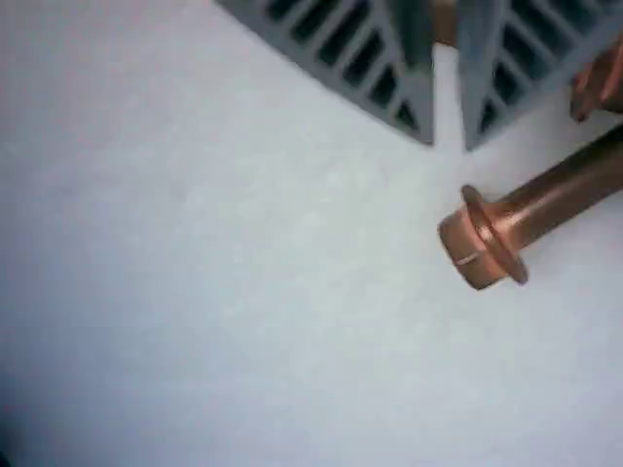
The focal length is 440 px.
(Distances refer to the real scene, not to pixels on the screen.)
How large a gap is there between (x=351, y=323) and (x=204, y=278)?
62mm

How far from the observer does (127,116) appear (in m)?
0.21

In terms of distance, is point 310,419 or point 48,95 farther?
point 48,95

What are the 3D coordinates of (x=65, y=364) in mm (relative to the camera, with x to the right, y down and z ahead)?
(-92, 49, 166)

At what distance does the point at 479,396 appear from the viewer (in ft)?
0.53

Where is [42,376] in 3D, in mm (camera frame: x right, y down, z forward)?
(-100, 53, 164)

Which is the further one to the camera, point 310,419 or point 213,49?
point 213,49

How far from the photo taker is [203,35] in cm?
23.6

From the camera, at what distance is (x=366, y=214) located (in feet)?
0.63

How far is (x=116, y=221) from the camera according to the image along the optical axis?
0.626 feet

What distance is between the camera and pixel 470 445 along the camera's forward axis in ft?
0.50

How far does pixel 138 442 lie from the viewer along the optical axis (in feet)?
0.51

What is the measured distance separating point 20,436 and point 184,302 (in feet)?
0.24

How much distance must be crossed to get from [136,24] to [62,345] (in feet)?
0.56

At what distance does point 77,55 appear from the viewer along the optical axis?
231 millimetres

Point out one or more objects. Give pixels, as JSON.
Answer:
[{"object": "copper bolt", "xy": [491, 244]}]

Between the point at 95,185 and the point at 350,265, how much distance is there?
120 millimetres
